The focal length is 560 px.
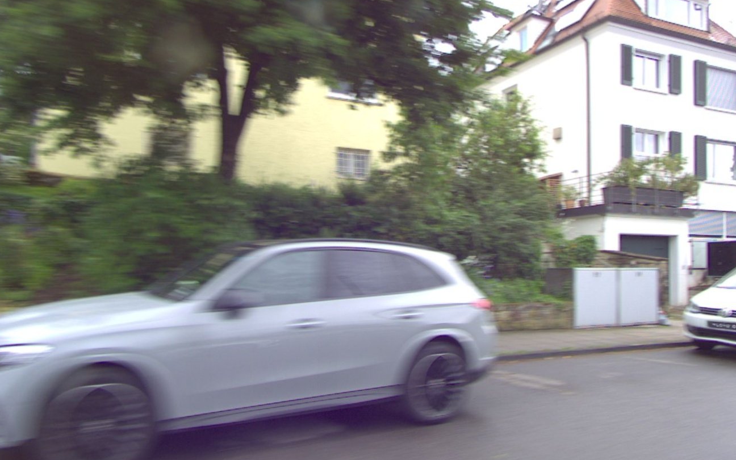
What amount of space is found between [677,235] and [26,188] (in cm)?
1821

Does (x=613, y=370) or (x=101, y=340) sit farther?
(x=613, y=370)

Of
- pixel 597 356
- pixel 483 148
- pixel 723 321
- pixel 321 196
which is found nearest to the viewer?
pixel 597 356

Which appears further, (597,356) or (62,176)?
(62,176)

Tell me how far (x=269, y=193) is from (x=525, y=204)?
6074 millimetres

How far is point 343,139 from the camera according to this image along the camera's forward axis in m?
17.3

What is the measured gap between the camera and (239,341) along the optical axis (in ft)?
13.5

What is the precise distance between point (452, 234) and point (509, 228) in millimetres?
1368

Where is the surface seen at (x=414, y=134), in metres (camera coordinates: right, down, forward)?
(0.98, -1.92, 11.99)

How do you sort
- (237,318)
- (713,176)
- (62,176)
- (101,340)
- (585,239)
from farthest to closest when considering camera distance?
(713,176) → (585,239) → (62,176) → (237,318) → (101,340)

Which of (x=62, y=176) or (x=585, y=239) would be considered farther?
(x=585, y=239)

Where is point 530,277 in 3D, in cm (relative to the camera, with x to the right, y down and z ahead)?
(347, 99, 1196)

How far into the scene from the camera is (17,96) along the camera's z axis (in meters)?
8.18

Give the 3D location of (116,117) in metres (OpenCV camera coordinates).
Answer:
(-6.36, -2.71, 14.14)

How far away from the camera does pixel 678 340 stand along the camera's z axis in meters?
9.96

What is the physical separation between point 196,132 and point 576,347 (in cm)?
1094

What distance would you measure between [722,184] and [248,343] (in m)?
25.3

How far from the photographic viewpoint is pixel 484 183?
1515cm

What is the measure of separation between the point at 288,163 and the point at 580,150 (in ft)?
39.2

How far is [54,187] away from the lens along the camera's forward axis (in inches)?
391

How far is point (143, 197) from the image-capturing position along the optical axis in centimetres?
766

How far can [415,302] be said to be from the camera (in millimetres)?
5012

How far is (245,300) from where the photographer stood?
4.26m
